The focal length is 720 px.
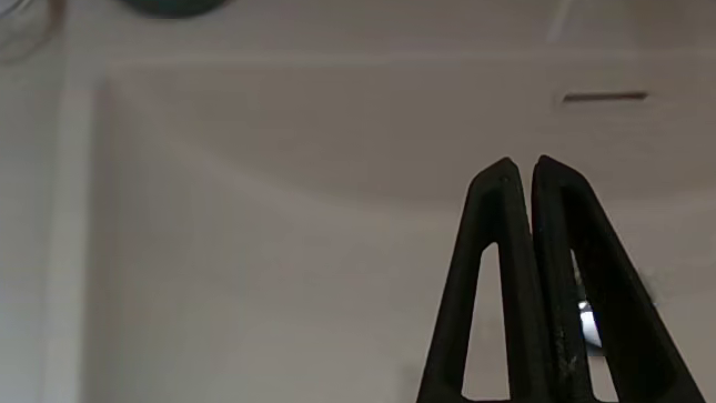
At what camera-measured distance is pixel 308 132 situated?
0.43m

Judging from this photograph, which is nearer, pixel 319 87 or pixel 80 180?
pixel 80 180

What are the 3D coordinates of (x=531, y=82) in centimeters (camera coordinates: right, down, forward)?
(10.5, -7.2, 42.8)

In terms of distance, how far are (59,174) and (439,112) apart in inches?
8.12

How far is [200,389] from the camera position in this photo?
1.240 feet

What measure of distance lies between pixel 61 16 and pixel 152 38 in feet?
0.34

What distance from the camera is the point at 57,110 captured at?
0.44m

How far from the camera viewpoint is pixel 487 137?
455 millimetres

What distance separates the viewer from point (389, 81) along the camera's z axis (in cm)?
41.2

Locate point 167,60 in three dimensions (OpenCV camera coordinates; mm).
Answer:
(-96, -72, 388)

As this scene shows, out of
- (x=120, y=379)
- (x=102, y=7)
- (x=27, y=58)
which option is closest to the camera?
(x=120, y=379)

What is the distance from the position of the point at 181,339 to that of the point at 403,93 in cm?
18.1

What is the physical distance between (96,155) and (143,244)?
5.0 cm

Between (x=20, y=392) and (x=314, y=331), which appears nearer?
(x=20, y=392)

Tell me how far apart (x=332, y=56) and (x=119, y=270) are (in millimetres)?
155

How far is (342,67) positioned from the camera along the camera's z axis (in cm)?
40.2

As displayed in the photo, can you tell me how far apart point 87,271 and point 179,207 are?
0.275 feet

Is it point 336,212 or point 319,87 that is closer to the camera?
point 319,87

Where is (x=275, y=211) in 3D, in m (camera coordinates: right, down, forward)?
(-0.048, 0.006, 0.453)

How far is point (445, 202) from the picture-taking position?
48.5 cm

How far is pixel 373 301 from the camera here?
0.45 metres

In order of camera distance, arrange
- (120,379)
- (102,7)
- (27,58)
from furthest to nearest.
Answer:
1. (27,58)
2. (102,7)
3. (120,379)

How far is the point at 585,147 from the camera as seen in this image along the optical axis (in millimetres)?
473
